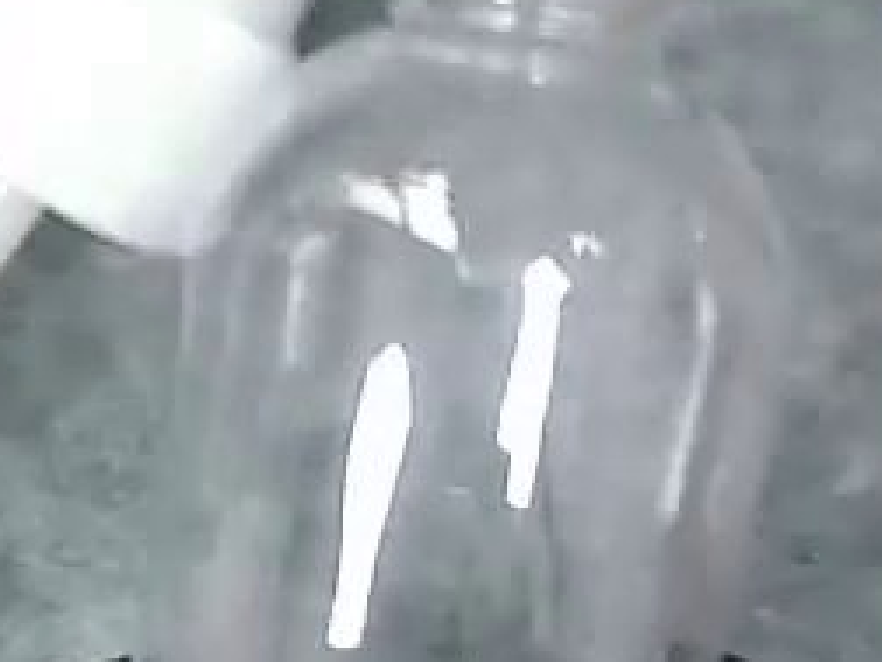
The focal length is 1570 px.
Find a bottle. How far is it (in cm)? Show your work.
Pixel: (477, 418)
Edges: (167, 512), (741, 598)
Size in pixels = √((741 - 167)² + (598 - 512)²) = 580 px
True size ≈ 4.8 cm
Depth = focal length · true size / size in pixels = 1570 · 4.8 / 580 = 13.0 cm
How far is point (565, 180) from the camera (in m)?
0.118
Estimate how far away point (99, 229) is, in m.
0.120
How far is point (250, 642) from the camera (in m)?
0.128
